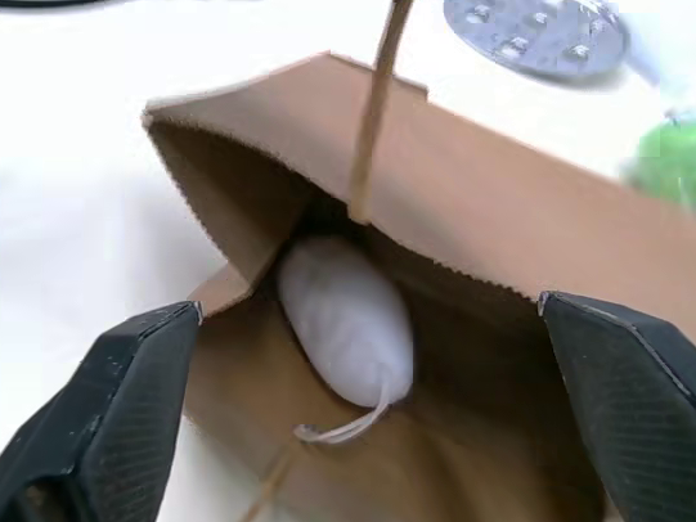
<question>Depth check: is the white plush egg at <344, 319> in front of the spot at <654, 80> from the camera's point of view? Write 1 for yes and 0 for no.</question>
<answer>1</answer>
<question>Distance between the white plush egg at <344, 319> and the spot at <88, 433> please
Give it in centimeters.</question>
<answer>About 14.1 cm.</answer>
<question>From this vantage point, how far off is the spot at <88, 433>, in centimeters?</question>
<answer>About 5.7 cm.</answer>
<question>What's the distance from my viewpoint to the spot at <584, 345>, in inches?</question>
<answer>About 3.4 in.</answer>
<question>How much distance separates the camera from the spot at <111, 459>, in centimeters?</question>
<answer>About 5.9 cm.</answer>
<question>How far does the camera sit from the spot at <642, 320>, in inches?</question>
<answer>About 3.1 in.</answer>
